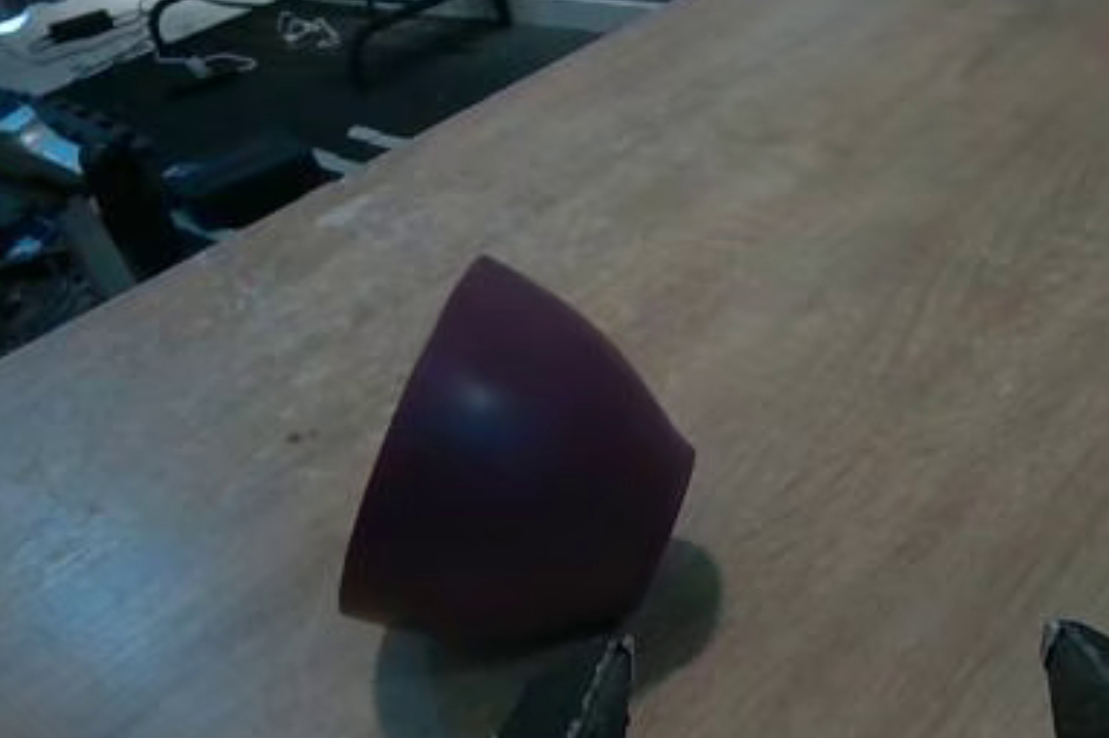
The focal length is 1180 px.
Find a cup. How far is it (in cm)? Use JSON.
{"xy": [513, 464], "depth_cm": 22.8}
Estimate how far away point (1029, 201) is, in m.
0.391
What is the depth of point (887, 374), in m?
0.325
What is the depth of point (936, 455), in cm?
29.3
